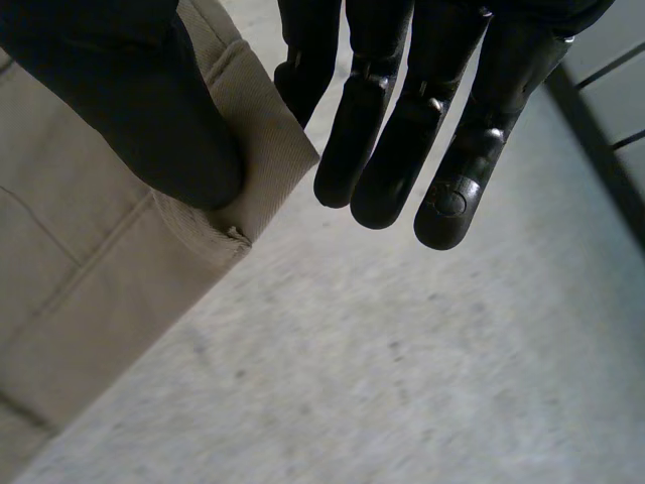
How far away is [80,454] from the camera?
43.1cm

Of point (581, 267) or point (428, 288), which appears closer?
point (428, 288)

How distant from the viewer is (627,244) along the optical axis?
1.068 metres

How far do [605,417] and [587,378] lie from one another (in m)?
0.085

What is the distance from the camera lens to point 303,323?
1.961ft

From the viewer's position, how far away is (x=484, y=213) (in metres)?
0.845

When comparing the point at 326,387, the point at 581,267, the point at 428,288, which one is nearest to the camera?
the point at 326,387

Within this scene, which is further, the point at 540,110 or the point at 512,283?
the point at 540,110

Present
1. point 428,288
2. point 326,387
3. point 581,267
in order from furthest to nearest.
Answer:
1. point 581,267
2. point 428,288
3. point 326,387

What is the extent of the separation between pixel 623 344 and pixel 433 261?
0.573 m

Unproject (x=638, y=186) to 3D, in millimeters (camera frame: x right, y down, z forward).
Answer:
(786, -130, 967)

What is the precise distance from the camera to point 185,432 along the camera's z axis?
48.3cm

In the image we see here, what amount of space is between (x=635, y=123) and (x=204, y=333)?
1.060m

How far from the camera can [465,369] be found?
2.309 feet

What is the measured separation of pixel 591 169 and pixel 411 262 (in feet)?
2.390

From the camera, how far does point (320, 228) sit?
0.659 meters

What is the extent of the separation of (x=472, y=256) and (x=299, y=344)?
411 millimetres

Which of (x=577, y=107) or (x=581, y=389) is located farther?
(x=577, y=107)

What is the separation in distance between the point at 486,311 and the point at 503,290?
0.233 ft

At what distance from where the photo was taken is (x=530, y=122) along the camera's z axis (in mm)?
1020

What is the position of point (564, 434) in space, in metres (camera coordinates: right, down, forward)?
(0.478, 0.379, 0.763)

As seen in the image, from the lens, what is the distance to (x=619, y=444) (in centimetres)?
81.9

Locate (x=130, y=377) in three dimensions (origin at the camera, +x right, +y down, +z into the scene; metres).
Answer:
(-0.227, 0.167, 0.474)
